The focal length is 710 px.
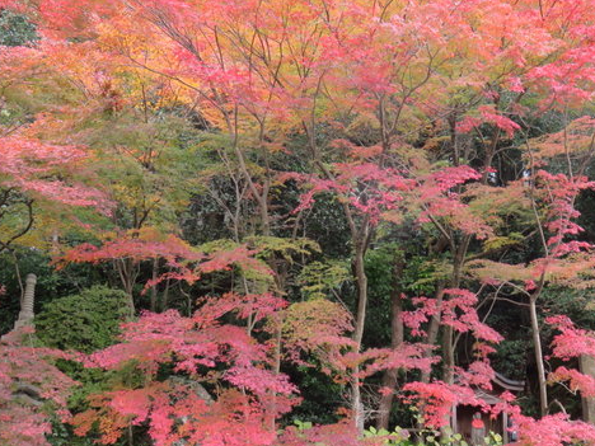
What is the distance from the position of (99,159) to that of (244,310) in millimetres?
2715

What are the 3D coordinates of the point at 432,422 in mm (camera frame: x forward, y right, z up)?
(8081, 1572, -2321)

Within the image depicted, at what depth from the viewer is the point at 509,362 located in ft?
40.9

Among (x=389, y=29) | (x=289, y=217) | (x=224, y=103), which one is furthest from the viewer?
(x=289, y=217)

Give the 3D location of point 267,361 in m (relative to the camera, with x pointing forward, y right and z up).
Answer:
(8.05, -0.34, -1.57)

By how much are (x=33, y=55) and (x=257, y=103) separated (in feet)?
8.40

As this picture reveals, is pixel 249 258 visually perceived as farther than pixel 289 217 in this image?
No

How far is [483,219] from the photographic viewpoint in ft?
31.1

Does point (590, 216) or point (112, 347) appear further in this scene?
point (590, 216)

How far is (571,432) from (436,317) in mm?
2815

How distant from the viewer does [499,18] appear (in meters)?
7.75

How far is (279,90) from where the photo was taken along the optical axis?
8239 millimetres

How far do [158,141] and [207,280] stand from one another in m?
3.32

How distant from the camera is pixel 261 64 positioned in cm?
896

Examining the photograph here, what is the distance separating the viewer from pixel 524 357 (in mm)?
12433

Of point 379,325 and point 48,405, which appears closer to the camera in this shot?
point 48,405

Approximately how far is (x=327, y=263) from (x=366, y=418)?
2.34m

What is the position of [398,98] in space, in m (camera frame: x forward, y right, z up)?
(9.01, 1.28, 1.57)

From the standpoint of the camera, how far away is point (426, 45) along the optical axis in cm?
776

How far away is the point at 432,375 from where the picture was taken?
38.2ft

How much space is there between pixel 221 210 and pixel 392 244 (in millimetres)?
2885

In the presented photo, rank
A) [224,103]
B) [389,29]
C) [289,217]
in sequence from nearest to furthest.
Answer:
[389,29] < [224,103] < [289,217]

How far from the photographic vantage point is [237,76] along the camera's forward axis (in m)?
7.83
